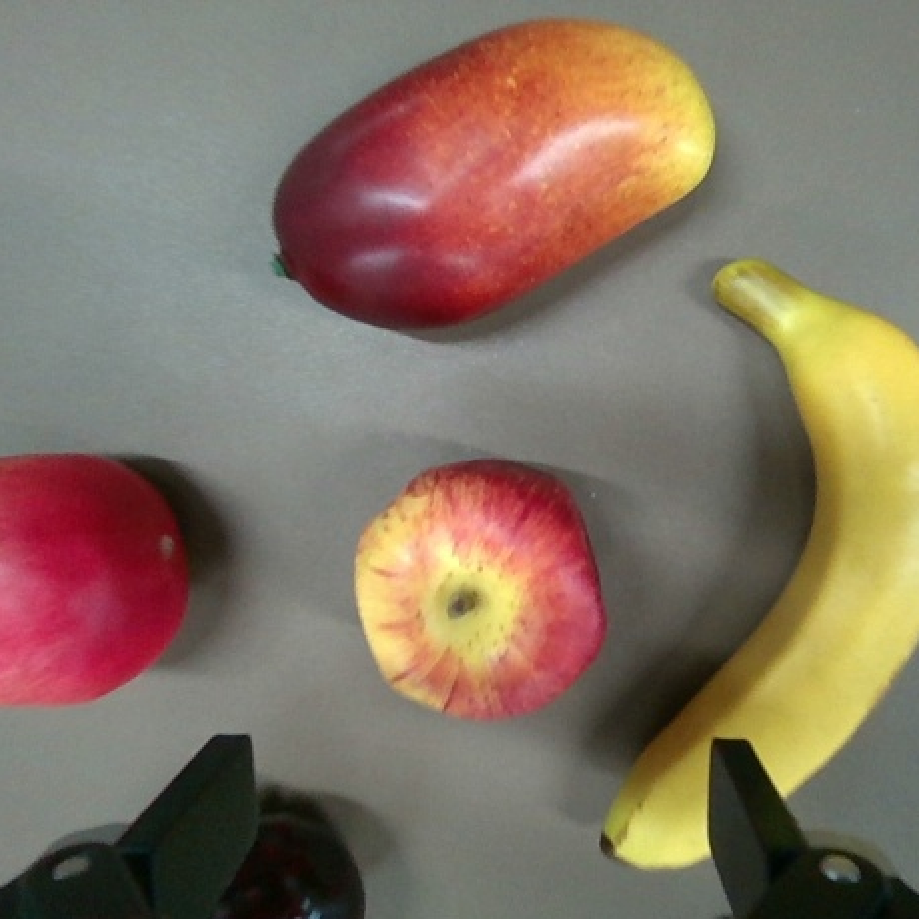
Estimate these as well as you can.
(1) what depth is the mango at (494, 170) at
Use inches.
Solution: Estimated at 7.4 inches.
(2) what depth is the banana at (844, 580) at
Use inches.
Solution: Estimated at 8.6 inches.
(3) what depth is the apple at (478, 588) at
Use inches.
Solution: Estimated at 7.8 inches.
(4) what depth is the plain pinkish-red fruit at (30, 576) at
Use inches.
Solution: Estimated at 7.8 inches.
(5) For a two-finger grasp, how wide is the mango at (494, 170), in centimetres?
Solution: Somewhere near 6.1 centimetres.
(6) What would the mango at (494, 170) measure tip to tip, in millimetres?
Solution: 114 millimetres, roughly.
